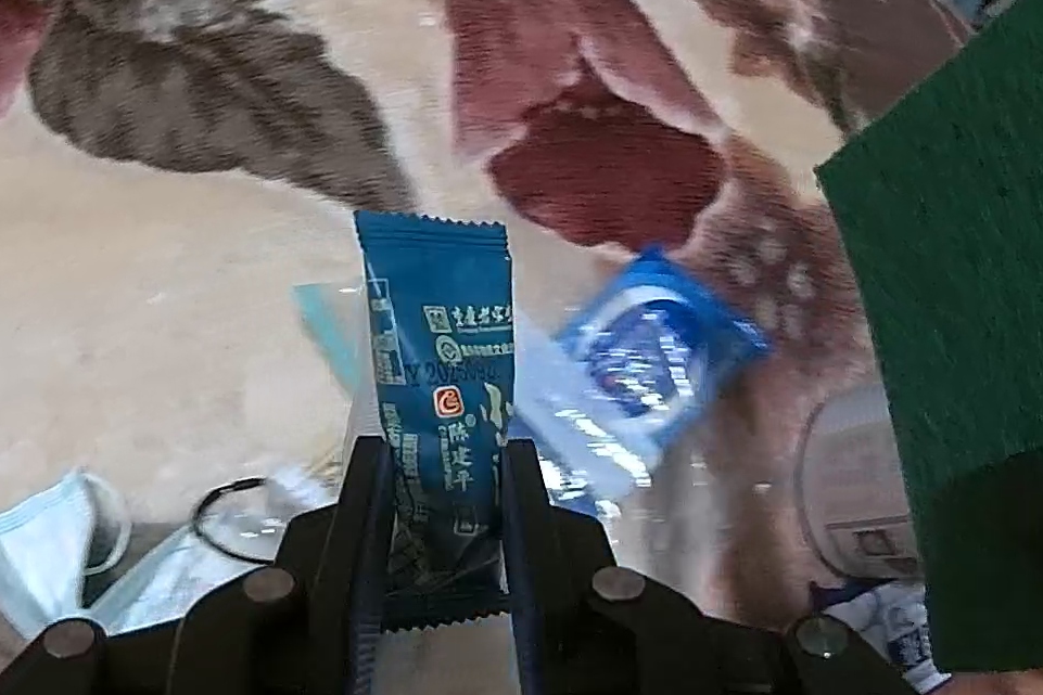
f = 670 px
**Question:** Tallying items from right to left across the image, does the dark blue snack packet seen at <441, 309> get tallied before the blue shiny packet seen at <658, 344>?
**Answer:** No.

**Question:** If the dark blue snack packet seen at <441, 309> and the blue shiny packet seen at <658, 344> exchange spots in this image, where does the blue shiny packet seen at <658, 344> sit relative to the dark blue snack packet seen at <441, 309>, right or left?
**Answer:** Left.

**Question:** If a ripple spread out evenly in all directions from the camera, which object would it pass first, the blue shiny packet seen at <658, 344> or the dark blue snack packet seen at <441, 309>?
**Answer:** The dark blue snack packet.

